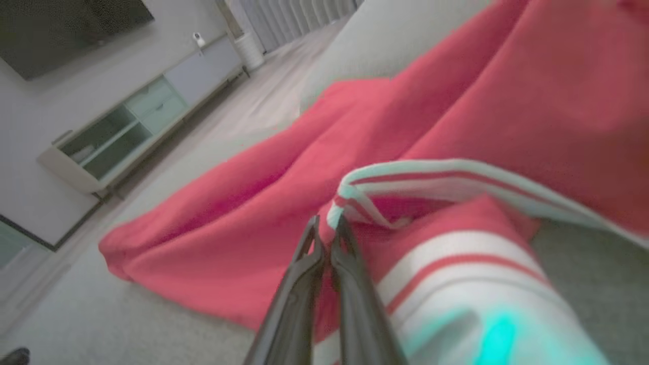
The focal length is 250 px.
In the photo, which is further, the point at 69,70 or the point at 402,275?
the point at 69,70

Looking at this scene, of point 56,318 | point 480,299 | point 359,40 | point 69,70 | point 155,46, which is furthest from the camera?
point 155,46

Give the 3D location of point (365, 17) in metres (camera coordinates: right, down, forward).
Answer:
(0.103, -0.470, 0.624)

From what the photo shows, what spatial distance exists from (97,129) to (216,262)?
2227 mm

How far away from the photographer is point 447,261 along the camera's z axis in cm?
7.4

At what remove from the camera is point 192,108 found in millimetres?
2255

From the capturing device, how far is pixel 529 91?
76 mm

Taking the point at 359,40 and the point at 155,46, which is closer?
the point at 359,40

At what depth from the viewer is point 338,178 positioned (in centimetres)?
11.5

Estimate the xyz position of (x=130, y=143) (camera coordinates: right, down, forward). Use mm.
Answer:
(-1478, -453, 1860)

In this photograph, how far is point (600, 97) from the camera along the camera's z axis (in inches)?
2.75

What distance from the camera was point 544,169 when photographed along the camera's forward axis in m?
0.082

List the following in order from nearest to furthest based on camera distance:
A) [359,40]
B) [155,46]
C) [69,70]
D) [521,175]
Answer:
1. [521,175]
2. [359,40]
3. [69,70]
4. [155,46]

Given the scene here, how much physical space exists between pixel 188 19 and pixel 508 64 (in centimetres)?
351.8

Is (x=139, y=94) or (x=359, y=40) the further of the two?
(x=139, y=94)

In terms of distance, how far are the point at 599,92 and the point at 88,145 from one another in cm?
233.6

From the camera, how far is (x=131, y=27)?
201.9 centimetres

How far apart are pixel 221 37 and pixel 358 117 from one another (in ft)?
10.388

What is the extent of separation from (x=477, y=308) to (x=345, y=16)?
3.738 metres

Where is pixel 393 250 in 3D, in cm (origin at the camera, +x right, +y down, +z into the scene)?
(2.5, 1.7, 9.0)

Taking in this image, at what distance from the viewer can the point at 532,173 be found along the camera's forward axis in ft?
0.275

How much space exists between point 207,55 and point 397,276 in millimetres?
2989

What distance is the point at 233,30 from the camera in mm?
2952
